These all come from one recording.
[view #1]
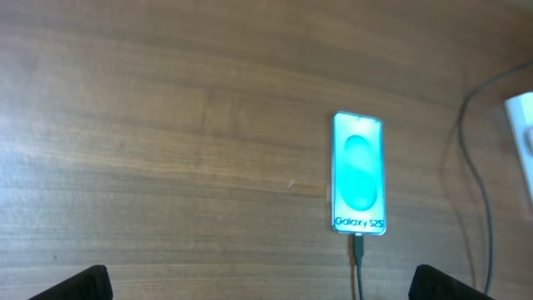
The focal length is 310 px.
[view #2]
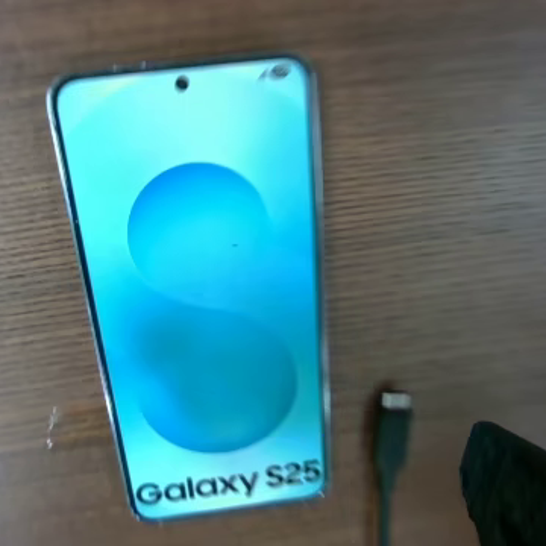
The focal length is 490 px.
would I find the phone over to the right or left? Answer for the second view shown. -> Left.
